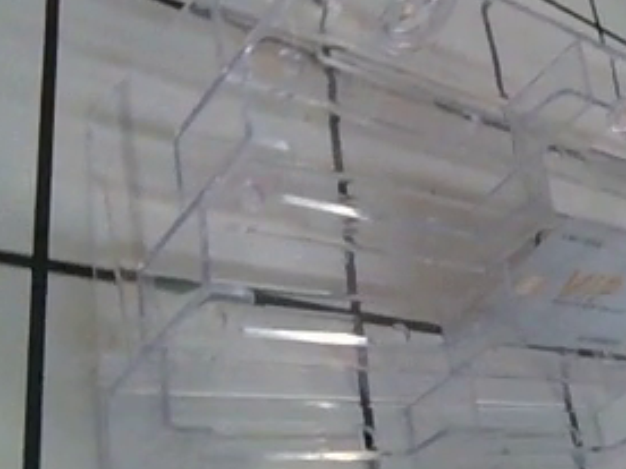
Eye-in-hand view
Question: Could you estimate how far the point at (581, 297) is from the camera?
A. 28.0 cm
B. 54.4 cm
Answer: A. 28.0 cm

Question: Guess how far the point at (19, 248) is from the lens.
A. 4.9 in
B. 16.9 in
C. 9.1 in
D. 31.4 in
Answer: C. 9.1 in

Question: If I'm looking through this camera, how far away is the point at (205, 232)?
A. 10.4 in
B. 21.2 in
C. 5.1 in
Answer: A. 10.4 in

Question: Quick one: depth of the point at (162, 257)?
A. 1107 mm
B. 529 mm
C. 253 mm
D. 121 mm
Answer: C. 253 mm

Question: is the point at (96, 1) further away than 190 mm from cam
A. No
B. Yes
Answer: B. Yes

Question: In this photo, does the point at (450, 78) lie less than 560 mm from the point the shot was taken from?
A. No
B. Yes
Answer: B. Yes

